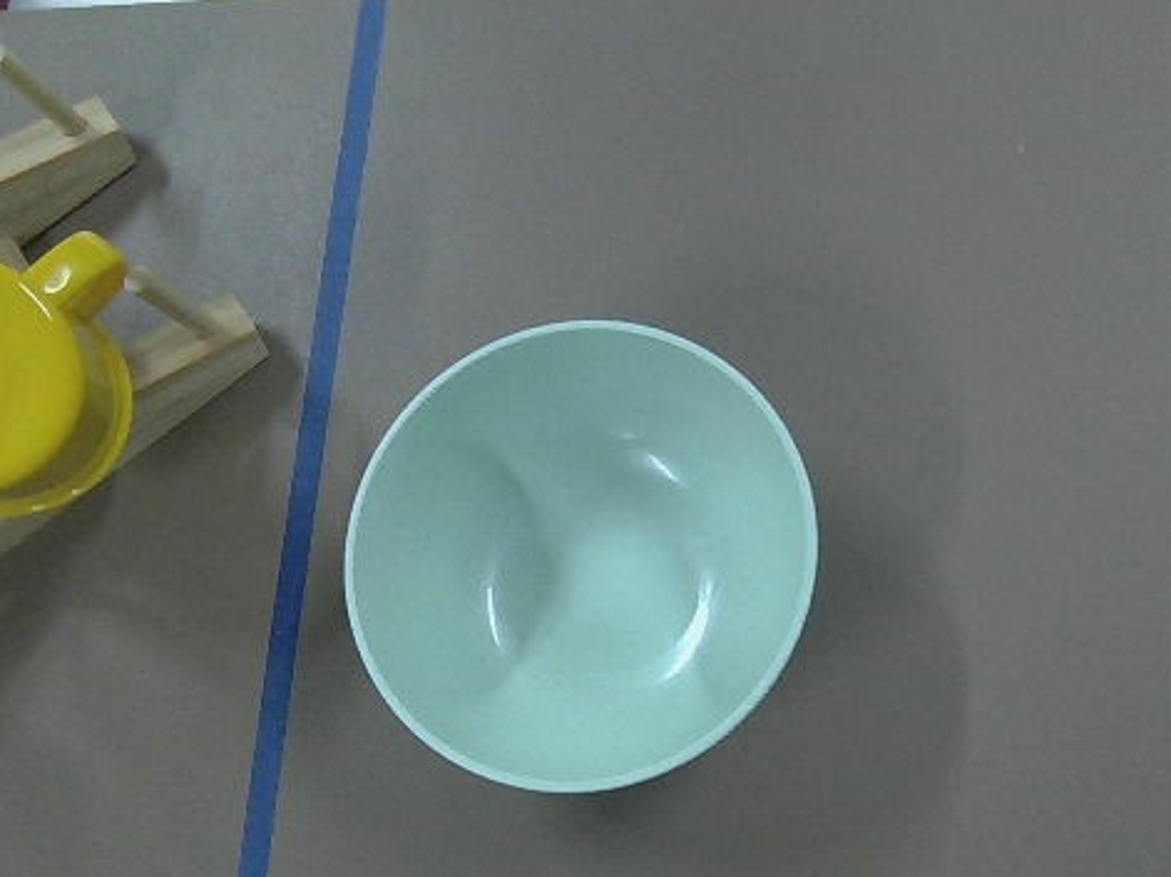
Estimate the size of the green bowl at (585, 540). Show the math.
Actual size: about 13.4 cm
Edges: (581, 321), (581, 791)
Size in the image = 791 - 321 = 470 px
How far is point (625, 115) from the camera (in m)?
0.409
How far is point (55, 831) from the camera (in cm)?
38.5
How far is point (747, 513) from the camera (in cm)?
34.4
